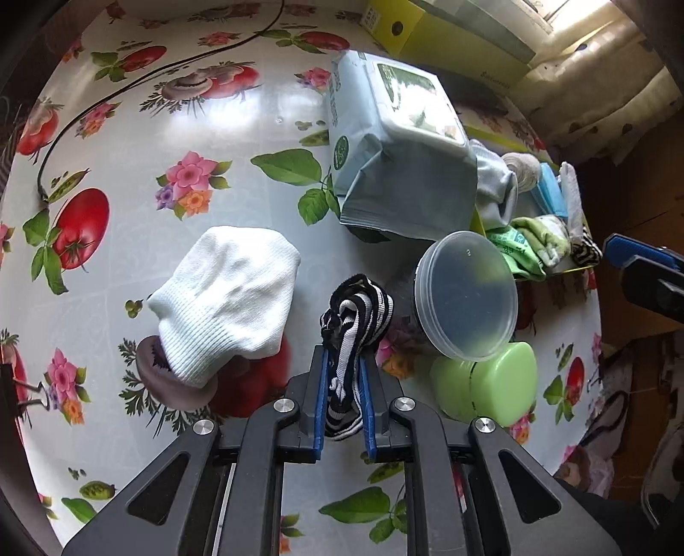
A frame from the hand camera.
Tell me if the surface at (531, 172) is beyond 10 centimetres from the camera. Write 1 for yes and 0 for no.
1
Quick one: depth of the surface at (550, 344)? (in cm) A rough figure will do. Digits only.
22
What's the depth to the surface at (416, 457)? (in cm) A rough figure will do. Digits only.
6
